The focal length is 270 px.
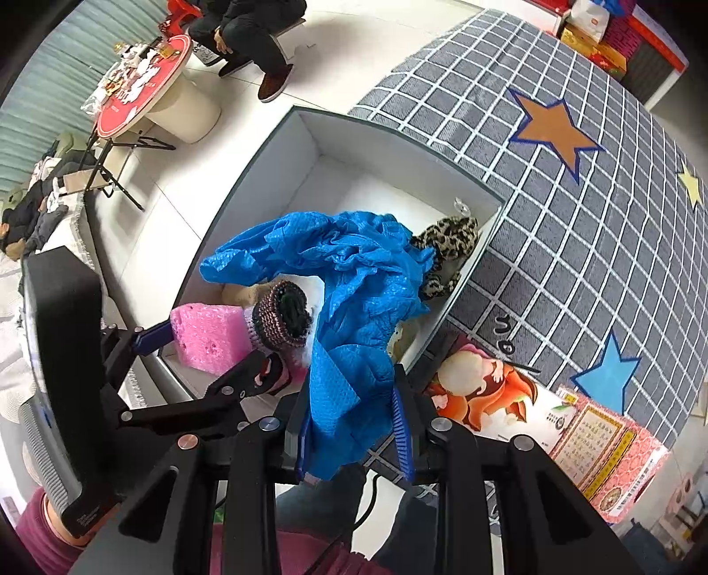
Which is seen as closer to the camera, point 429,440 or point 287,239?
point 429,440

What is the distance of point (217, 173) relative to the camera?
977 millimetres

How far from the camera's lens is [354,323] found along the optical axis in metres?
0.110

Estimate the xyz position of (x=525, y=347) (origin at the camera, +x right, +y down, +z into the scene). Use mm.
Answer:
(180, 49, 247)

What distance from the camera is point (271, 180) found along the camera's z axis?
9.52 inches

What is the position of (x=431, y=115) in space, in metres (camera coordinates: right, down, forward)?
(0.092, -0.228, 0.268)

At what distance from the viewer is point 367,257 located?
4.18 inches

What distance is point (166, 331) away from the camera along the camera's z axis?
6.74 inches

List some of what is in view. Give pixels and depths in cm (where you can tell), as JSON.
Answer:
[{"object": "tablecloth", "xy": [598, 212]}, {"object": "cloth", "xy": [354, 309], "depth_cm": 10.9}]

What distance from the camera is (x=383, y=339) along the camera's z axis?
0.113 meters

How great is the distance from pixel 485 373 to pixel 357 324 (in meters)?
0.143

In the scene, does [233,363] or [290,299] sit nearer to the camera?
[233,363]

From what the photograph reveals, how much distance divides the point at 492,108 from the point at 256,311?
367mm

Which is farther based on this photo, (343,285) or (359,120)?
(359,120)

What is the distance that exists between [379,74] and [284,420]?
1.263 metres

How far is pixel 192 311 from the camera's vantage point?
0.168 metres

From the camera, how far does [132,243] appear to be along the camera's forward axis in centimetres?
110.7

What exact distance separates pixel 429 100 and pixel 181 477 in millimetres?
395
